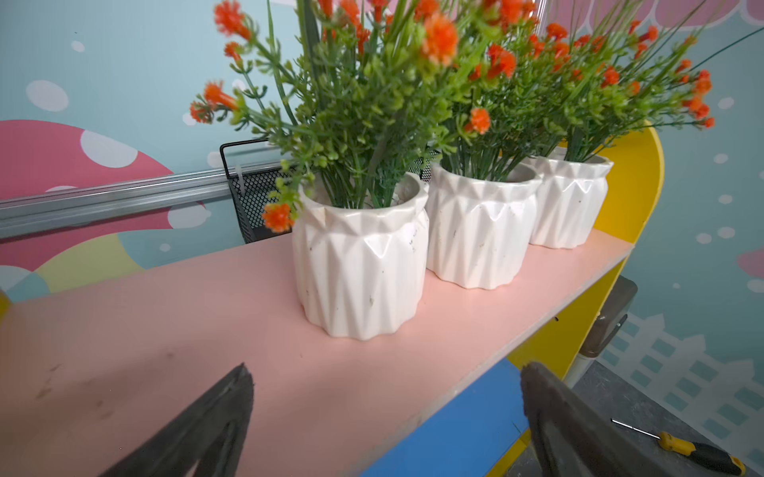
TCP to the white pot seen at x=481, y=214 along tool axis	10.9 centimeters
the white pot seen at x=481, y=214 horizontal side vs hand	Right
Gripper-view vertical move to the white pot seen at x=481, y=214	Up
